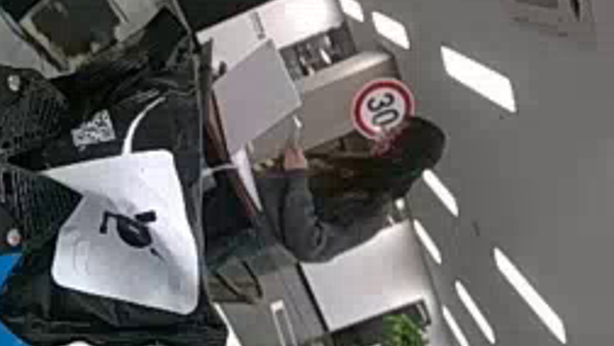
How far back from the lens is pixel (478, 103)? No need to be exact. I'd say 4.69 m.
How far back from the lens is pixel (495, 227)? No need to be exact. I'd say 5.49 m.
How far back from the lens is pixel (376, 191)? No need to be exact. I'd say 1.67 m.
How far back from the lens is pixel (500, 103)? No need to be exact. I'd say 4.26 m.
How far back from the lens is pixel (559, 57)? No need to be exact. I'd say 3.28 m.
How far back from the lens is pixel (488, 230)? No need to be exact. I'd say 5.71 m.
